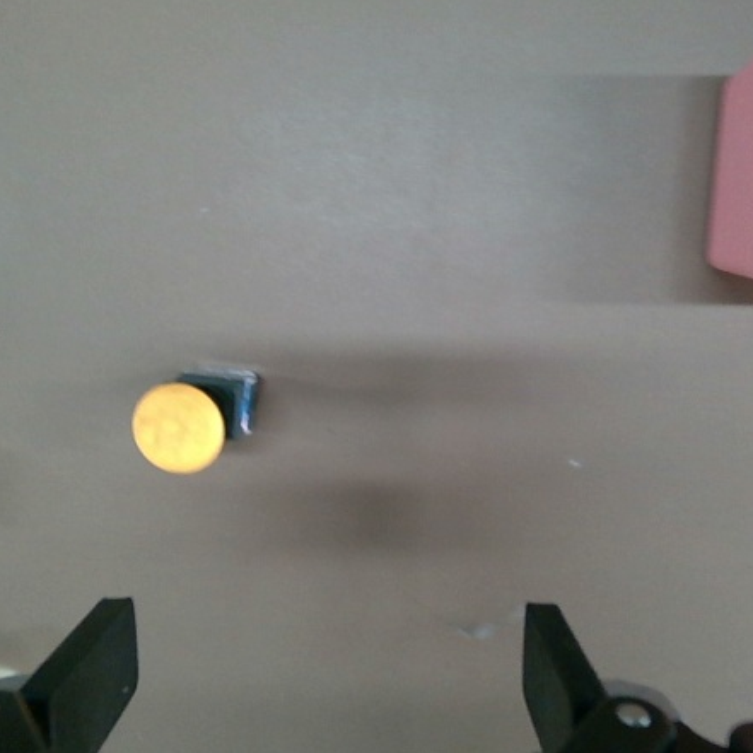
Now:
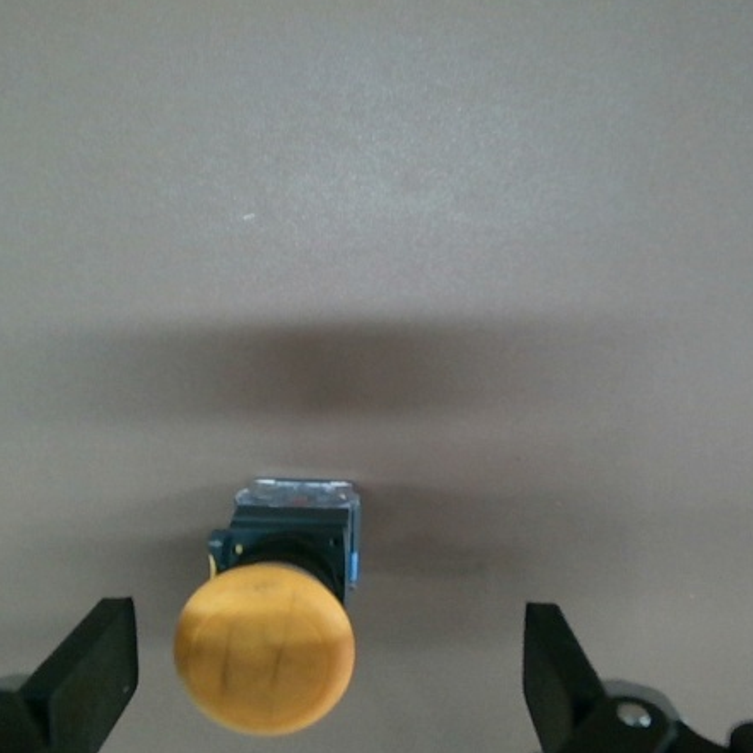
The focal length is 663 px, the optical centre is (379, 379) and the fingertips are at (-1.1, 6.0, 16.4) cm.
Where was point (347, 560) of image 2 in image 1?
[238, 407]
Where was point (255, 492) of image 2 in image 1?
[195, 371]
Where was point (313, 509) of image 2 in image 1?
[226, 379]
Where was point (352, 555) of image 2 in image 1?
[243, 407]
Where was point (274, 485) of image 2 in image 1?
[208, 370]
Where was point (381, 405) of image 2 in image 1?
[275, 327]
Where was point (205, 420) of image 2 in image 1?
[172, 328]
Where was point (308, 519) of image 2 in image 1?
[221, 382]
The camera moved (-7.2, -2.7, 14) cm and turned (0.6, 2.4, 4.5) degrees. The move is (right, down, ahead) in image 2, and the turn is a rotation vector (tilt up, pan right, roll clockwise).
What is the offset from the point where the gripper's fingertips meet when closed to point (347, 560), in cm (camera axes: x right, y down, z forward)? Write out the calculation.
In image 1: (238, 407)
Lens distortion: small
Without the rotation = (238, 407) rotated by (-0.6, -2.4, -4.5) degrees = (212, 426)
Parallax in x = 212 - 347 = -135 px
Pixels from centre = 212 - 379 = -167 px
Depth = (focal length * move right - pixels from centre * move ahead) / parallax = (663 * (-7.2) - (-167) * 14) / (-135) = (-4773.6 - (-2338)) / (-135) = -2435.6 / (-135) = 18.0 cm
Right of the camera = (x - centre x) * depth / focal length = (347 - 379) * 18.0 / 663 = -0.9 cm
Down from the camera = (y - centre y) * depth / focal length = (560 - 379) * 18.0 / 663 = 4.9 cm
From the fingertips = (right, down, depth) - fingertips = (-0.9, 4.9, 18.0) - (-1.1, 6.0, 16.4) = (0.2, -1.1, 1.6) cm
Between the fingers? no
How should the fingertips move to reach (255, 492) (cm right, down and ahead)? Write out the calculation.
In image 1: (195, 371)
Lens distortion: small
Without the rotation = (195, 371) rotated by (-0.6, -2.4, -4.5) degrees = (165, 394)
Parallax in y = 394 - 492 = -98 px
Pixels from centre = 394 - 379 = 15 px
Depth = (focal length * move down - pixels from centre * move ahead) / parallax = (663 * (-2.7) - 15 * 14) / (-98) = (-1790.1 - 210) / (-98) = -2000.1 / (-98) = 20.4 cm
Right of the camera = (x - centre x) * depth / focal length = (255 - 379) * 20.4 / 663 = -3.8 cm
Down from the camera = (y - centre y) * depth / focal length = (492 - 379) * 20.4 / 663 = 3.5 cm
From the fingertips = (right, down, depth) - fingertips = (-3.8, 3.5, 20.4) - (-1.1, 6.0, 16.4) = (-2.7, -2.5, 4.0) cm
Between the fingers? no
